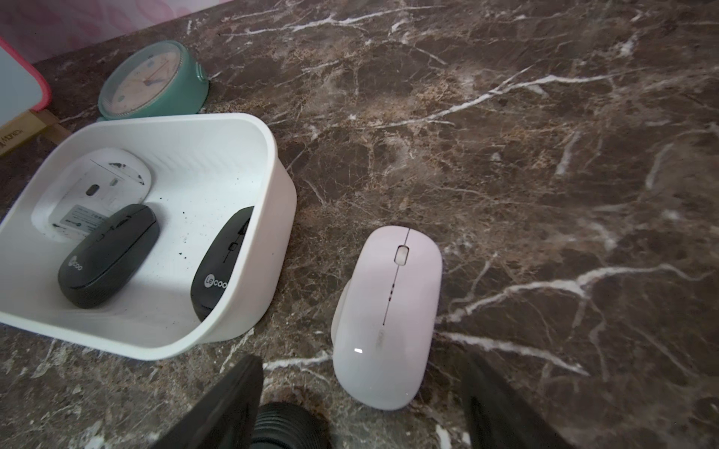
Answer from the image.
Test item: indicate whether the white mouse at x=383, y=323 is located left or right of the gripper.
Right.
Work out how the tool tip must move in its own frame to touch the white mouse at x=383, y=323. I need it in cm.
Right by 1.5 cm, down by 2.8 cm, forward by 4.7 cm.
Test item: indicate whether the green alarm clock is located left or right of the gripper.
Left.
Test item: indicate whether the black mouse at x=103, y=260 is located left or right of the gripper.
Left.
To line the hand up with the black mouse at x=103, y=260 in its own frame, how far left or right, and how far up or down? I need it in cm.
Left by 22.6 cm, down by 3.8 cm.
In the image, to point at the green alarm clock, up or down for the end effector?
Up.
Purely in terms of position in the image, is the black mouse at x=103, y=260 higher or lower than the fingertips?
Higher.
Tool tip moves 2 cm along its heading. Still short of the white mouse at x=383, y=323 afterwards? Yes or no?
Yes.
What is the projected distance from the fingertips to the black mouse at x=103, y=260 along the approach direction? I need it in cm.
Approx. 12.2 cm.
